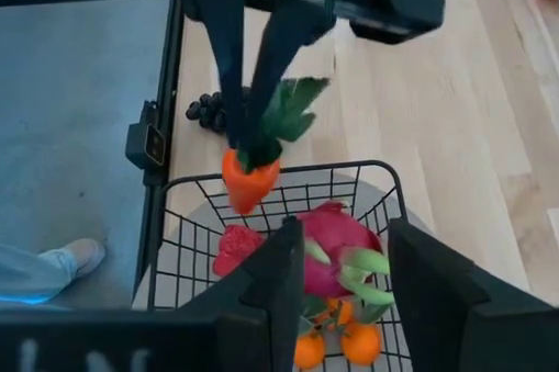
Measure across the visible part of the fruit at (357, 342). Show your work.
Real span ≈ 4.1 cm
Edge pixels: (340, 339), (380, 348)
Apparent span = √((380 − 340)² + (348 − 339)²) = 41 px
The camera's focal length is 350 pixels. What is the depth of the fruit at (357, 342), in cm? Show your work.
Distance = focal length × real span ÷ apparent span = 350 × 4.1 ÷ 41 = 35.0 cm
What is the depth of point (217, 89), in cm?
52.1
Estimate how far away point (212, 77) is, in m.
0.530
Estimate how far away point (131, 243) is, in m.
1.312
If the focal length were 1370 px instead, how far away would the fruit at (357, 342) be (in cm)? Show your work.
Distance = focal length × real span ÷ apparent span = 1370 × 4.1 ÷ 41 = 137.0 cm
